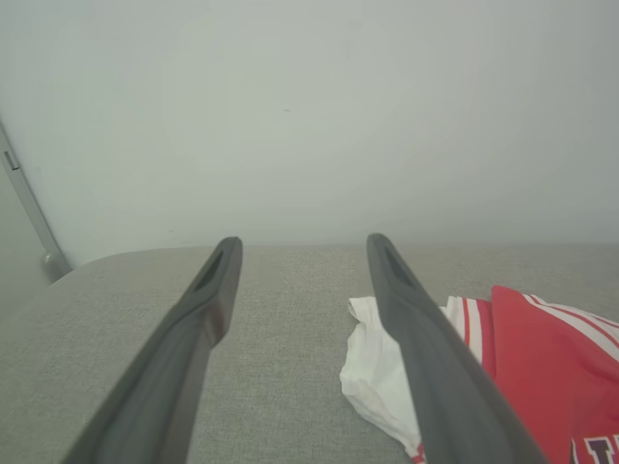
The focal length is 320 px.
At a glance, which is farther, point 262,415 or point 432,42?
point 432,42

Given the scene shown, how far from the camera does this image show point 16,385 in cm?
26.0

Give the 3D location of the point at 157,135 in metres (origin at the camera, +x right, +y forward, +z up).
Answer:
(-0.275, 0.566, 0.174)

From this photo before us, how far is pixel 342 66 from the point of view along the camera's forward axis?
0.48 m

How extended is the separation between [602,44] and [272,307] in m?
0.60

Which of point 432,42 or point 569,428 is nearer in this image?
point 569,428

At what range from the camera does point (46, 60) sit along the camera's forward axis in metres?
0.52

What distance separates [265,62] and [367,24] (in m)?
0.16

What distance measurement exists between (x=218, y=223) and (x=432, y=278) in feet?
1.44

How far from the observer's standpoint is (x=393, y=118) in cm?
50.5

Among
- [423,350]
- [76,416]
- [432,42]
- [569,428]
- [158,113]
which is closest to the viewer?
[423,350]

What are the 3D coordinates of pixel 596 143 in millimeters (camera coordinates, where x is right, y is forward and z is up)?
(474, 486, 147)

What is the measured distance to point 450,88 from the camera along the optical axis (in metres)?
0.47

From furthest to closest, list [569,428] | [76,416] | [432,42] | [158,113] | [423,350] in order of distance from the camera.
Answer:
[158,113]
[432,42]
[76,416]
[569,428]
[423,350]

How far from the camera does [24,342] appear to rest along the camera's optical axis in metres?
0.31

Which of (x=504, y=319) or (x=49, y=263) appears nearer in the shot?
(x=504, y=319)

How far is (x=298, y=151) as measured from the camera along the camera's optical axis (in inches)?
21.62

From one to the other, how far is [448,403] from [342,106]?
50.9 cm

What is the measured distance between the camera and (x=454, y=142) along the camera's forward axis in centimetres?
51.2

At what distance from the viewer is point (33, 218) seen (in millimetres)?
653

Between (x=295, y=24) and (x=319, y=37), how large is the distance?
0.04 m

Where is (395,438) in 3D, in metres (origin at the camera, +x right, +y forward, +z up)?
(0.054, 0.196, -0.130)

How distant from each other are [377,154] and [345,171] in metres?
0.06
